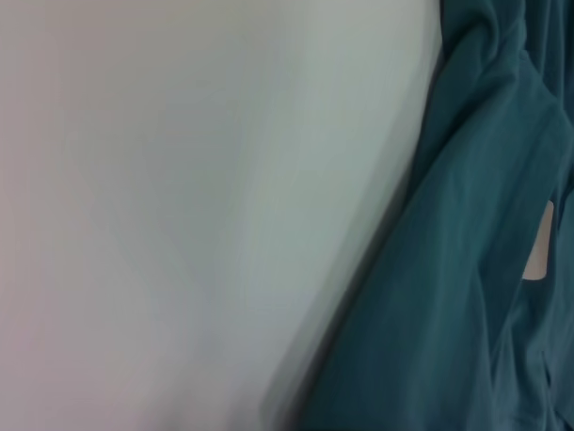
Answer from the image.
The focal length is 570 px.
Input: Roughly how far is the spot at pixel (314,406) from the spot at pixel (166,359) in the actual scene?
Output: 6.4 centimetres
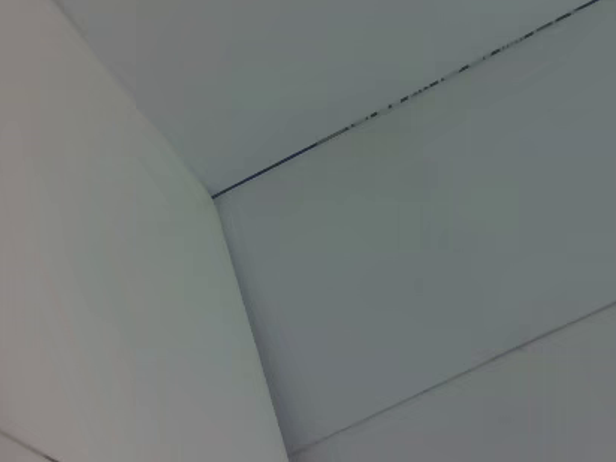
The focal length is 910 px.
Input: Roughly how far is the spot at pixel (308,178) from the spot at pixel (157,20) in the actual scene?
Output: 30.6 centimetres
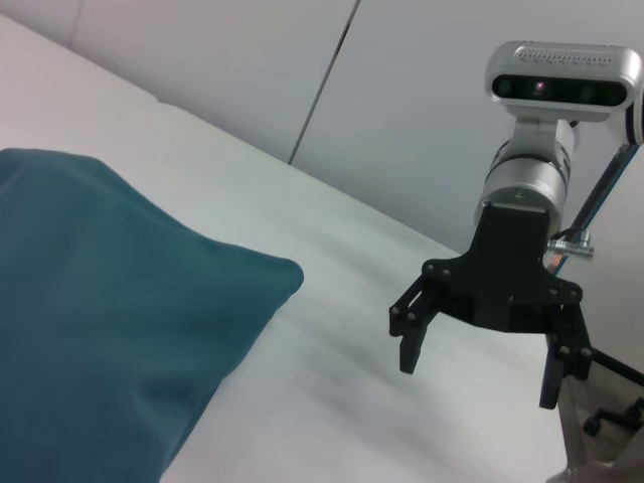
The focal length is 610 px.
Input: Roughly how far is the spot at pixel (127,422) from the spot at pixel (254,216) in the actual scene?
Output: 36.5 centimetres
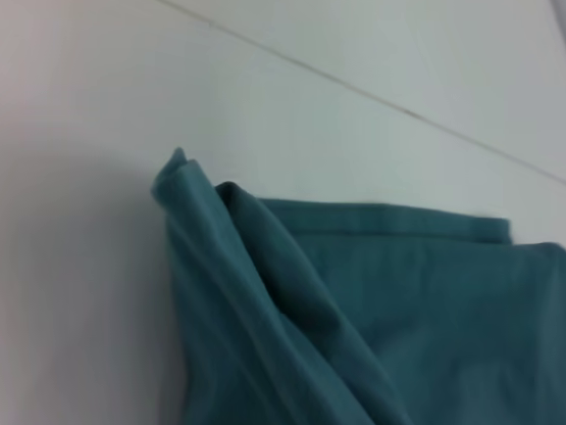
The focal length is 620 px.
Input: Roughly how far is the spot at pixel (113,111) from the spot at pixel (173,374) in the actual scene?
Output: 13.6 centimetres
